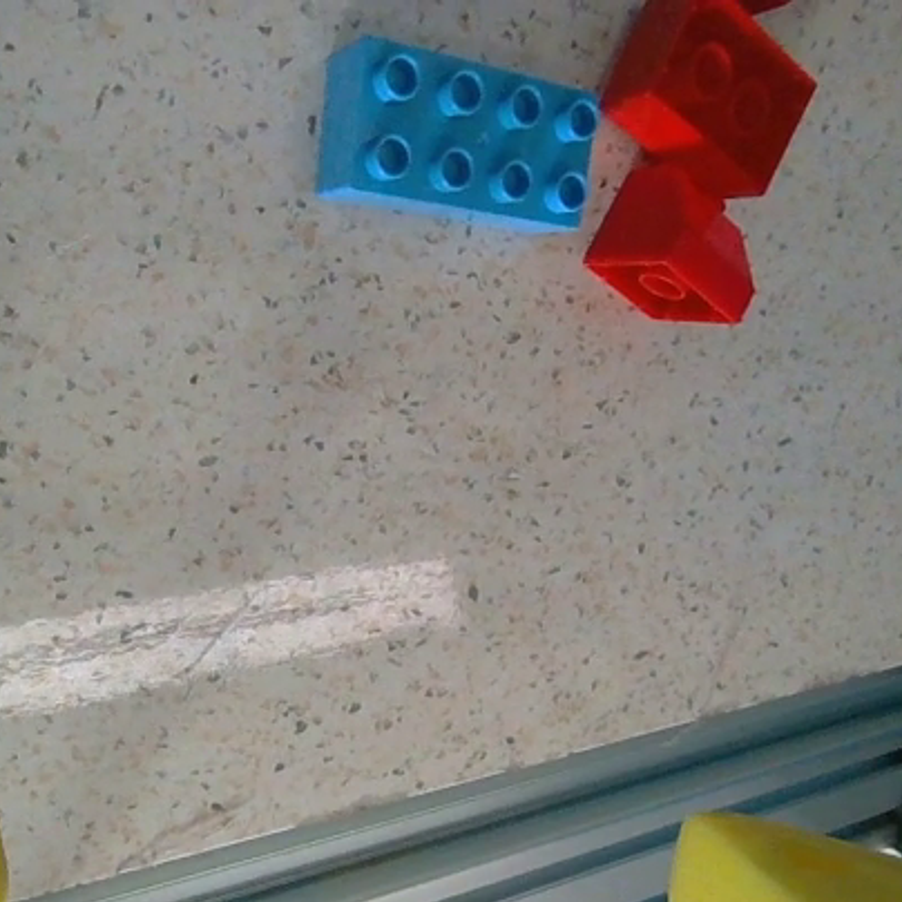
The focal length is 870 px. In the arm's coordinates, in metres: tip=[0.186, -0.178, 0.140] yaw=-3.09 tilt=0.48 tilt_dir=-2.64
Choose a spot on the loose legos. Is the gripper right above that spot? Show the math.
Loose legos: at (461, 135)
Spot straight below the gripper: (106, 547)
Offset right in the picture ≈ 0.081 m
Offset up in the picture ≈ 0.092 m
Picture right, in the arm's axes = (cos(yaw), sin(yaw)) = (cos(-3.09), sin(-3.09)) = (-0.999, -0.052)
Picture up, in the arm's axes = (-sin(yaw), cos(yaw)) = (0.052, -0.999)
Move = offset right × picture right + offset up × picture up = 0.081 × (-0.999, -0.052) + 0.092 × (0.052, -0.999) = (-0.076, -0.096) m
Goal = tip + move = (0.186, -0.178) + (-0.076, -0.096) = (0.110, -0.274) m
Length of the move = √((-0.076)² + (-0.096)²) = 0.122 m
Lined up (within 0.02 m)? 0.122 ≥ 0.02, so no
